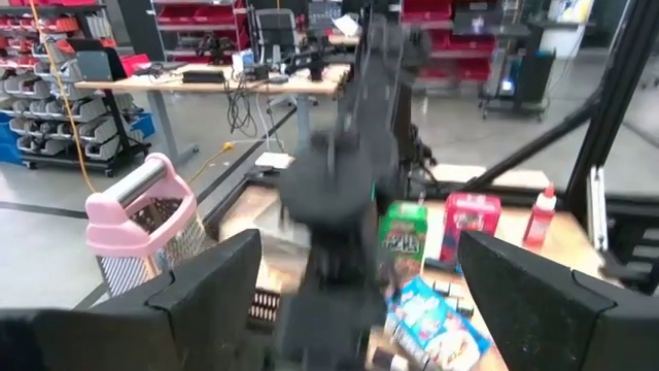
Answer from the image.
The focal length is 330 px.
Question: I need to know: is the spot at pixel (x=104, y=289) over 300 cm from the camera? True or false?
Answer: False

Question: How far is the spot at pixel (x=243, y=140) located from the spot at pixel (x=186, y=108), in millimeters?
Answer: 1424 mm

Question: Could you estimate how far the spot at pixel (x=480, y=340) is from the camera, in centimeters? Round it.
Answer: 40 cm

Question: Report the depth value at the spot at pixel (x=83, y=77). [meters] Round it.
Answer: 2.31 m

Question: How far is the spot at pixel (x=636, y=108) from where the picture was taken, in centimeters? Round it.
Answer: 397 cm

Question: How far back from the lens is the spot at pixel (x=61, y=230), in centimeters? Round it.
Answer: 210 cm

